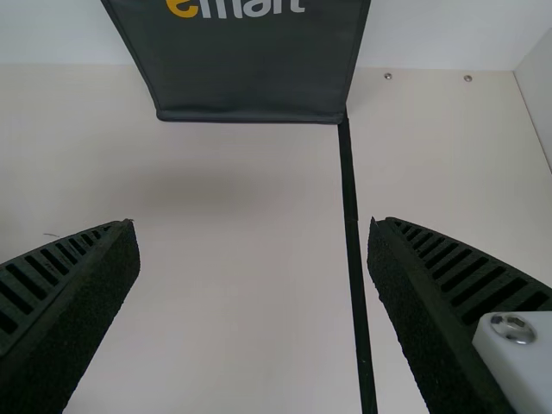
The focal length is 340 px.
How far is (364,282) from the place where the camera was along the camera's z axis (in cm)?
42.9

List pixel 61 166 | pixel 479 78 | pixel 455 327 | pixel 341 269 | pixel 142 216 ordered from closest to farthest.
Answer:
pixel 455 327 → pixel 341 269 → pixel 142 216 → pixel 61 166 → pixel 479 78

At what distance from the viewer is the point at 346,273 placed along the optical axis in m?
0.434

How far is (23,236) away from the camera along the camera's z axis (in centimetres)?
45.1

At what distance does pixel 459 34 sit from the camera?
0.532 meters

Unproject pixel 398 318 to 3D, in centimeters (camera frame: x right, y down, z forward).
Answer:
(3.2, 3.0, 9.0)

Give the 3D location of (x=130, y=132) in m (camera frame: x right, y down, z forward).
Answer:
(-0.228, -0.116, 0.526)

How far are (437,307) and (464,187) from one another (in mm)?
481

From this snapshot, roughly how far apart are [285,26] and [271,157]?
18.0 cm

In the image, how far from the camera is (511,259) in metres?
0.443

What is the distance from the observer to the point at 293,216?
467 mm

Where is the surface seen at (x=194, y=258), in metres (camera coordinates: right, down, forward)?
(-0.107, 0.067, 0.441)

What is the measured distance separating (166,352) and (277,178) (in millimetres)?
267

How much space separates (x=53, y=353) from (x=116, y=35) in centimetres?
60.2

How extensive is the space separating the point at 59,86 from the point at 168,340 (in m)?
0.463

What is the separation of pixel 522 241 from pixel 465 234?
0.251 ft

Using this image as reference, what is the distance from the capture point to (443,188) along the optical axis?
1.600ft

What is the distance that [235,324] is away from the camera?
0.406 meters

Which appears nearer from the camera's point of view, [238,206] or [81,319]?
[81,319]

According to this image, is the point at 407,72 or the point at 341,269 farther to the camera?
the point at 407,72

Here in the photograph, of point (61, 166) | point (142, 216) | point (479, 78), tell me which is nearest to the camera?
point (142, 216)

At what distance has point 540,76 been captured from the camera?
0.530m

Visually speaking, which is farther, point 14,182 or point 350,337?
point 14,182
